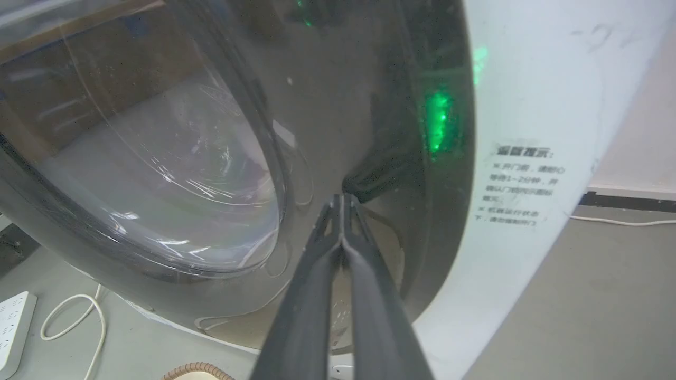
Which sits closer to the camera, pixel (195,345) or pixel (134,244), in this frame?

Pixel (134,244), by the look of it.

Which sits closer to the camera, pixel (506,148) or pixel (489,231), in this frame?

Pixel (506,148), by the look of it.

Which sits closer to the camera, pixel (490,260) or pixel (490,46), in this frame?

Pixel (490,46), by the look of it.

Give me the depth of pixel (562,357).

Pixel (562,357) sits about 44.8 centimeters away.

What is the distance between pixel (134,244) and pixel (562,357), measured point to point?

Around 71.4 centimeters.

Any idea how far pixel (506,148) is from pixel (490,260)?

Just about 8.3 centimeters.

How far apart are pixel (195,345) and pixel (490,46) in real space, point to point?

Looks like 69.4 centimeters.

